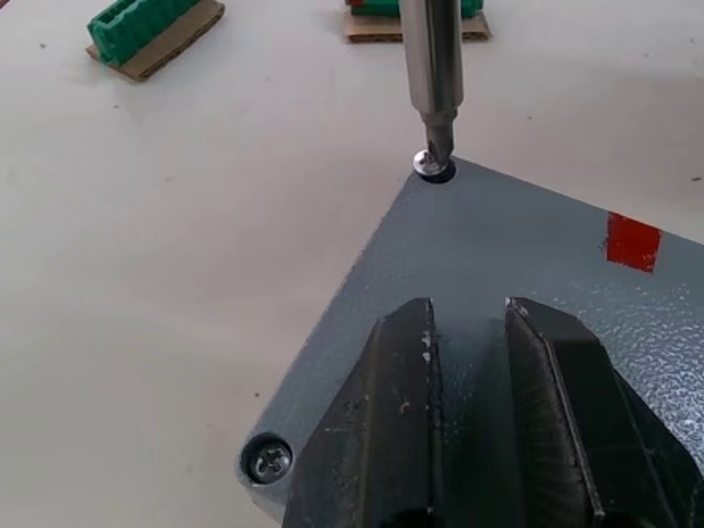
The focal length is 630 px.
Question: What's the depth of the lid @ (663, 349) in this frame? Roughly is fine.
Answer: Roughly 4 inches

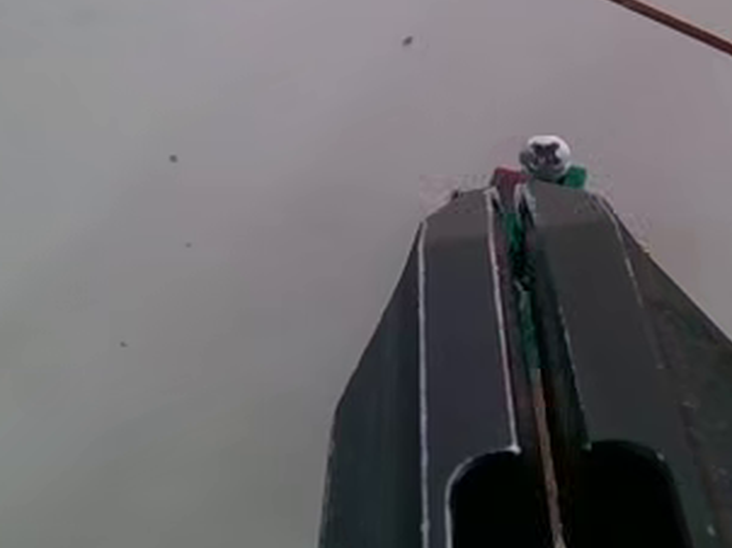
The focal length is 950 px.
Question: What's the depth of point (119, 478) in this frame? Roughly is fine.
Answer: Roughly 4 inches

